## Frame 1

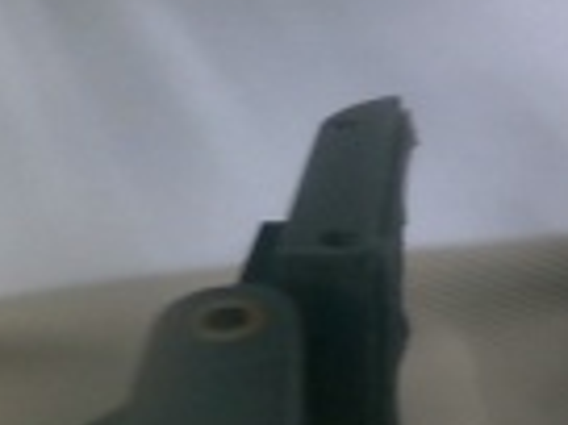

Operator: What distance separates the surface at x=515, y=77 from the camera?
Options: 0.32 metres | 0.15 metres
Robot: 0.15 metres
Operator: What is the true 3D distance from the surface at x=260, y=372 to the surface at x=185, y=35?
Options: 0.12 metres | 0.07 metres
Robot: 0.12 metres
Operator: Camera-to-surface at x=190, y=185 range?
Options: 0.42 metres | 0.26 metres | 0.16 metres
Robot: 0.16 metres
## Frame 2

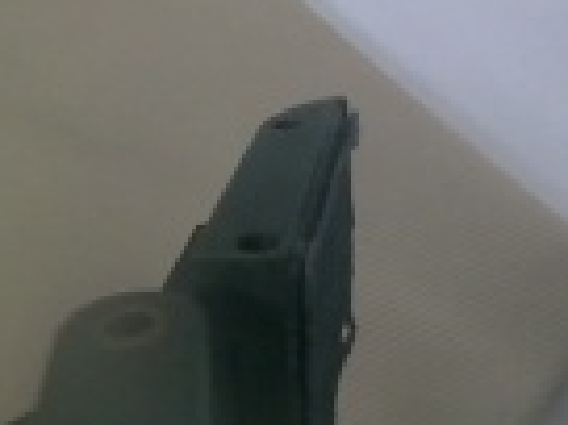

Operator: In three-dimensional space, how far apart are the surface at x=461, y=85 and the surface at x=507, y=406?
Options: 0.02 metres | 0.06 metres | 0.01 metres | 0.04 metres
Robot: 0.06 metres
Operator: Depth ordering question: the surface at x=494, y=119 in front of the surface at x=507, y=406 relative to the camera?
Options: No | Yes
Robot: No
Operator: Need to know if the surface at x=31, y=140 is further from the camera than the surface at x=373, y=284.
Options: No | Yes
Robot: Yes
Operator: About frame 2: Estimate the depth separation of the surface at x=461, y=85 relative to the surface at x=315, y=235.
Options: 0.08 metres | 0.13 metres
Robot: 0.08 metres
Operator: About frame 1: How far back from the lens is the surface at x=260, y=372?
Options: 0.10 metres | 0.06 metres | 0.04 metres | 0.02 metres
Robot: 0.06 metres
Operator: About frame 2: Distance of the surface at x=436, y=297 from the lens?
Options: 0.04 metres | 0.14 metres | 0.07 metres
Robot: 0.14 metres
